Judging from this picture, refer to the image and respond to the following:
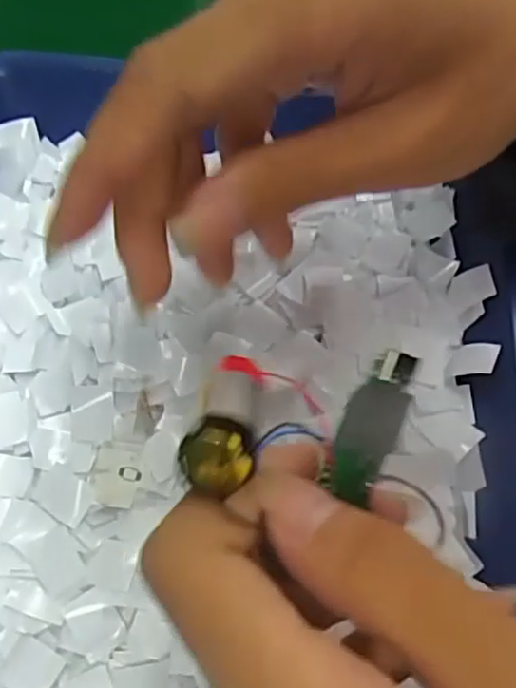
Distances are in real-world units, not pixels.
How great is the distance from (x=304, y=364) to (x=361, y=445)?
8.7cm

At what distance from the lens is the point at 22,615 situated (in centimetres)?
20.1

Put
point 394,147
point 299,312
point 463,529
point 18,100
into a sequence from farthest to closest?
point 18,100
point 299,312
point 463,529
point 394,147

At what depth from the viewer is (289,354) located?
9.09 inches

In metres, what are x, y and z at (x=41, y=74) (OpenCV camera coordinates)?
(-0.097, -0.120, 0.282)

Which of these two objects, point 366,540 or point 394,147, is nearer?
point 366,540

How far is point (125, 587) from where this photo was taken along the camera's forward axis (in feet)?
0.667

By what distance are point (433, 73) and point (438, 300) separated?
0.114 m

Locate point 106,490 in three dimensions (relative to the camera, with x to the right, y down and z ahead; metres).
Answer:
(-0.052, 0.051, 0.219)

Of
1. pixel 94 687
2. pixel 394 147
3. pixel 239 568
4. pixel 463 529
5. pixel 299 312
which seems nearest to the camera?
pixel 239 568

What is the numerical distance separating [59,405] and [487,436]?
0.151 metres

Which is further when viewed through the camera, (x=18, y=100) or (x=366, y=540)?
(x=18, y=100)

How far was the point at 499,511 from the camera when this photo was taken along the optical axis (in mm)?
214

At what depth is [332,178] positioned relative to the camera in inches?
6.35

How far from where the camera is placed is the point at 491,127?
0.549 ft

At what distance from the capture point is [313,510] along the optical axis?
12.9 cm

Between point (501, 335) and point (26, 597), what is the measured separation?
185 mm

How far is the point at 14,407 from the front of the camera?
0.231 metres

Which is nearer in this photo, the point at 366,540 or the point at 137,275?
the point at 366,540

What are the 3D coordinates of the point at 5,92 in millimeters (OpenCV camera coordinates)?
(-114, -113, 283)

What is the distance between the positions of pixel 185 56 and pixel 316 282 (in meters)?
0.117

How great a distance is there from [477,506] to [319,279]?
0.095m

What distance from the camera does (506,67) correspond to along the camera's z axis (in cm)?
15.8
